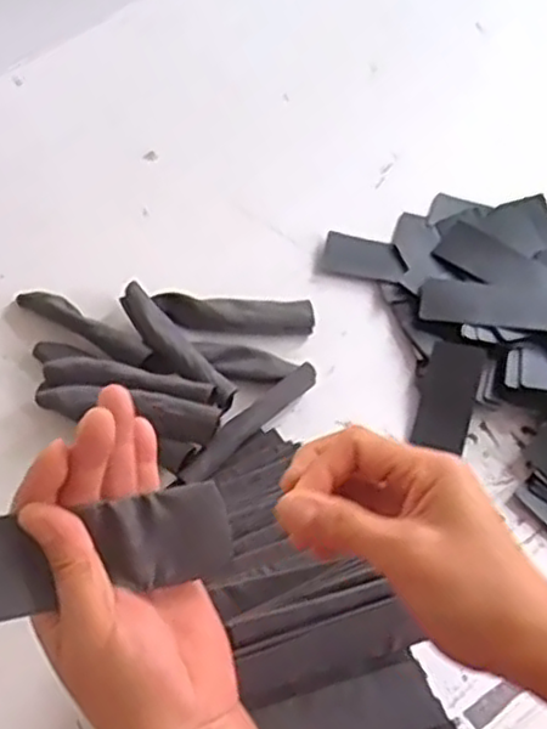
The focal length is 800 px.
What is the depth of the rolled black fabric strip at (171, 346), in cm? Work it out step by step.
Opposite edges: (123, 294), (229, 407)
Actual size ≈ 13.4 cm
Size in the image = √((229 − 123)² + (407 − 294)²) = 155 px
Distance from the camera = focal length × actual size ÷ size in the image = 800 × 13.4 ÷ 155 = 69.2 cm
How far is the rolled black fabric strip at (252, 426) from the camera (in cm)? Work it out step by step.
Opposite edges: (180, 482), (312, 365)
Actual size ≈ 15.0 cm
Size in the image = √((312 − 180)² + (482 − 365)²) = 176 px
Distance from the camera = focal length × actual size ÷ size in the image = 800 × 15.0 ÷ 176 = 68.2 cm
